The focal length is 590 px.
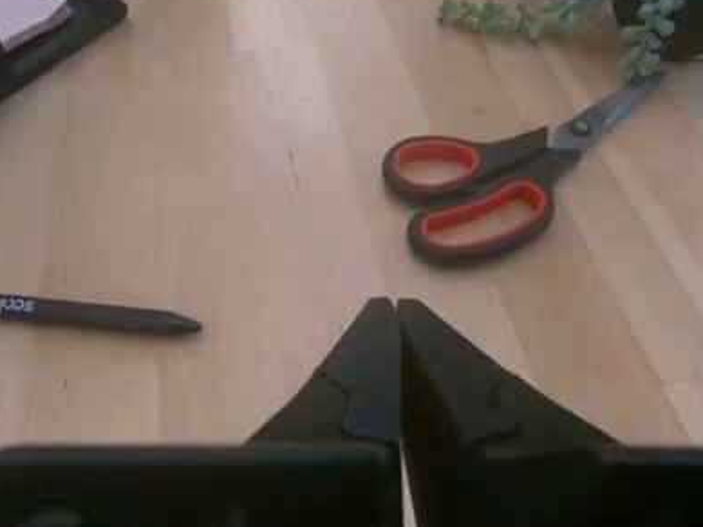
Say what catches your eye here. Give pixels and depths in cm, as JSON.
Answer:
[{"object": "slim black pen", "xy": [15, 307], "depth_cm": 22.4}]

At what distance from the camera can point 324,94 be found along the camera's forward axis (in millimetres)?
315

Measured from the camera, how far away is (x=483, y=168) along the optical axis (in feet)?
0.905

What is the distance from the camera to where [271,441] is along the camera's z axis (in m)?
0.059

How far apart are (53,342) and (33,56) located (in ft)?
0.576

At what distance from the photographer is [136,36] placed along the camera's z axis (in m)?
0.336

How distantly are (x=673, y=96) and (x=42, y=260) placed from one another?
0.337m

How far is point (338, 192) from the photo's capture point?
27.7cm

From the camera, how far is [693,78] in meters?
0.337

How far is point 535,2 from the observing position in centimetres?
37.3

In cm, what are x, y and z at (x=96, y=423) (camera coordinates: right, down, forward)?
(-9.2, 5.7, 21.0)

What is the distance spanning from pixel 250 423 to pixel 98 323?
72 millimetres

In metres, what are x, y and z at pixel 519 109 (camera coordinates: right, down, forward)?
(0.091, -0.084, 0.315)

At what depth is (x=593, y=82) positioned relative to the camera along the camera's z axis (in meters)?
0.331

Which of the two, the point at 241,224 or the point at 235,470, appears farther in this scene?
the point at 241,224

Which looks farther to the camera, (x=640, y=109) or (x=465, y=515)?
(x=640, y=109)

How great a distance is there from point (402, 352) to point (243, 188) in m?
0.204

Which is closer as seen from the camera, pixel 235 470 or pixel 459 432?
pixel 235 470
